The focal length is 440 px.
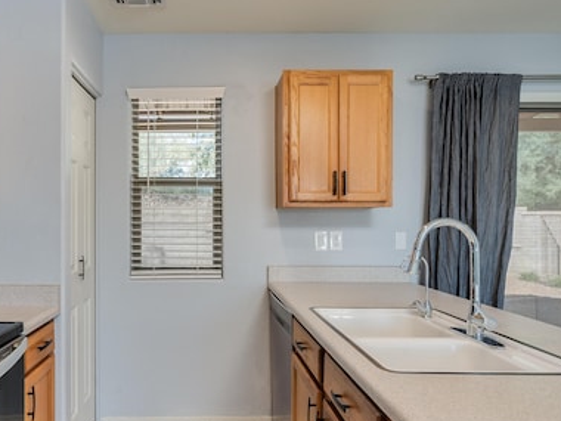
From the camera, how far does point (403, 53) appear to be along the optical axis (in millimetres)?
3077

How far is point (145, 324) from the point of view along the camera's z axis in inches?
108

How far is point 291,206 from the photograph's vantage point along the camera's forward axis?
2.64m

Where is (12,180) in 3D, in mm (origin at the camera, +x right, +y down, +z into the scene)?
(-1267, -142, 1947)

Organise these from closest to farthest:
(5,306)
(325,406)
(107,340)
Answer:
(325,406) → (5,306) → (107,340)

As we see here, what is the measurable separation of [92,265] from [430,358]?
1969 mm

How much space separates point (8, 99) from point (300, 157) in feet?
5.13

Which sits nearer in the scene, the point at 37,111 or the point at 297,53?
the point at 37,111

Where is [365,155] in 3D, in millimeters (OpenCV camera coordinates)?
(473, -310, 2698)

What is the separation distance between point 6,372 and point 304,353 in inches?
45.6

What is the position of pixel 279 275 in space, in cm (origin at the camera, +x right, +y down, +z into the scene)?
(-2, 42, 286)

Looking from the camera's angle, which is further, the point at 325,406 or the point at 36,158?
the point at 36,158

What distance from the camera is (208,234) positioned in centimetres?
285

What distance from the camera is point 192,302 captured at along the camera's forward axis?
2.79m

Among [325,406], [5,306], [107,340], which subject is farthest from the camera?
[107,340]

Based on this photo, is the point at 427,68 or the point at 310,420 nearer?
the point at 310,420

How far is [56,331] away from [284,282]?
1401 millimetres

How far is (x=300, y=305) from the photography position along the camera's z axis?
6.87 feet

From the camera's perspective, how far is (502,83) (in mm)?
3042

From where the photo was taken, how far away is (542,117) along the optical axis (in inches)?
128

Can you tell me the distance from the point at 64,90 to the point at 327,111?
4.72ft

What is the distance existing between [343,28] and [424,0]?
1.61 ft

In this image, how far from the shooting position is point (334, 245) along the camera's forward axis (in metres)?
2.95
